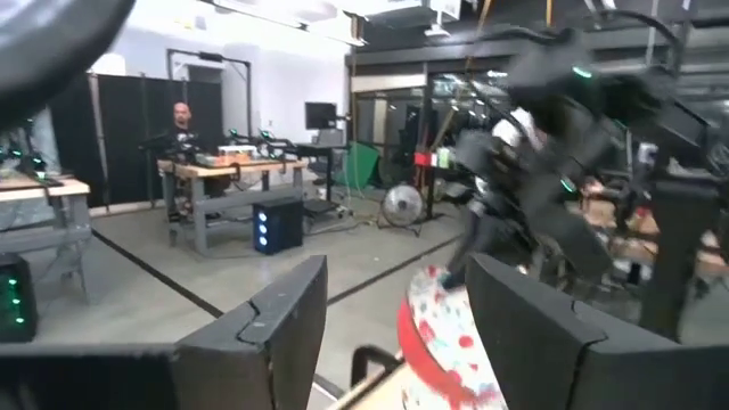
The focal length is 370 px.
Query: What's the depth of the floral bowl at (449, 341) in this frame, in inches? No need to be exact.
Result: Its depth is about 12 inches.
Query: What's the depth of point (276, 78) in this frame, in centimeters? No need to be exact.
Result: The camera is 475 centimeters from point (276, 78).
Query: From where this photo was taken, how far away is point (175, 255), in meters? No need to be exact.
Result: Somewhere near 3.39 meters.
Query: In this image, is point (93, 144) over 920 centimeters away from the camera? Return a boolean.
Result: False
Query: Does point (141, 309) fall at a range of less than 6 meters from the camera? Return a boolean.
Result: True
